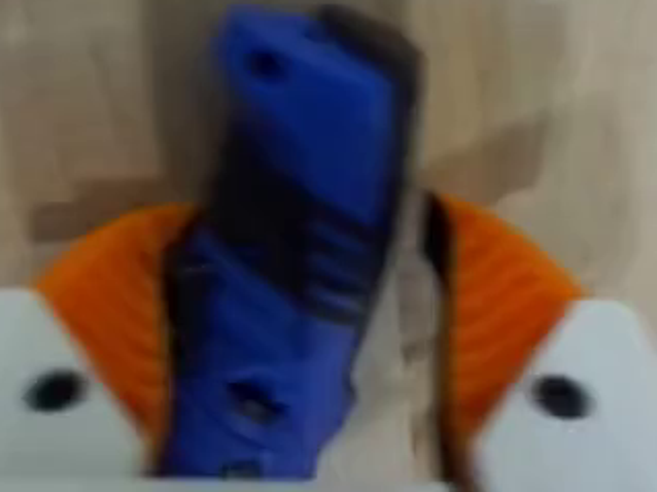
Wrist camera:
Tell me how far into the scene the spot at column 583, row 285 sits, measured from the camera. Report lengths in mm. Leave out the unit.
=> 250
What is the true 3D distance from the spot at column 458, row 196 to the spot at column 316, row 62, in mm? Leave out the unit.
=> 70
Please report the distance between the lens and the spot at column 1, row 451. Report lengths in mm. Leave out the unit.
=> 113
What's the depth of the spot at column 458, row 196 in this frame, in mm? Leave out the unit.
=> 216
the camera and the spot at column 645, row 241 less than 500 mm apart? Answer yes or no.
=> yes
